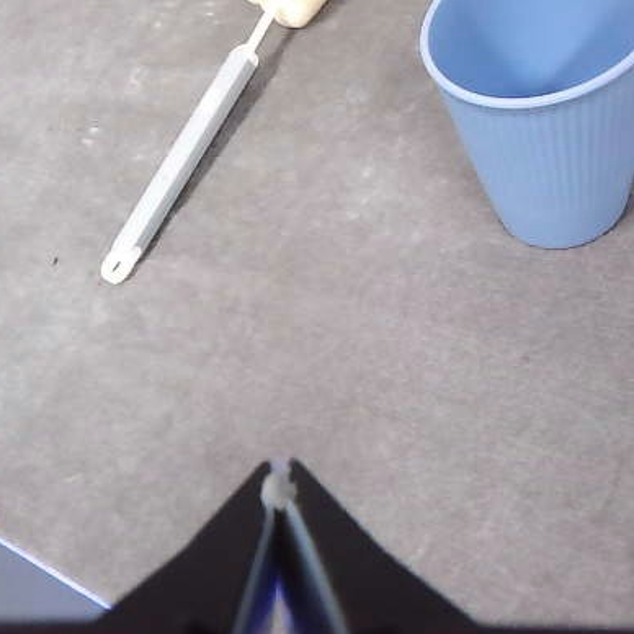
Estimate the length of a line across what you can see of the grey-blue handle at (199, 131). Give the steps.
Actual size ≈ 16.9 cm
Edge pixels: (108, 279), (251, 47)
Size in pixels = √((251 - 108)² + (279 - 47)²) = 273 px
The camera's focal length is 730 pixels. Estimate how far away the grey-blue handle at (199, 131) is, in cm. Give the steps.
Distance = focal length × actual size / size in pixels = 730 × 16.9 / 273 = 45.2 cm
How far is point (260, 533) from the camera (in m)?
0.102
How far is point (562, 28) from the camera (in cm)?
29.3
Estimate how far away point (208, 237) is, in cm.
42.1
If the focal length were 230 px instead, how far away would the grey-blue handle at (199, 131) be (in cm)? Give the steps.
Distance = focal length × actual size / size in pixels = 230 × 16.9 / 273 = 14.2 cm
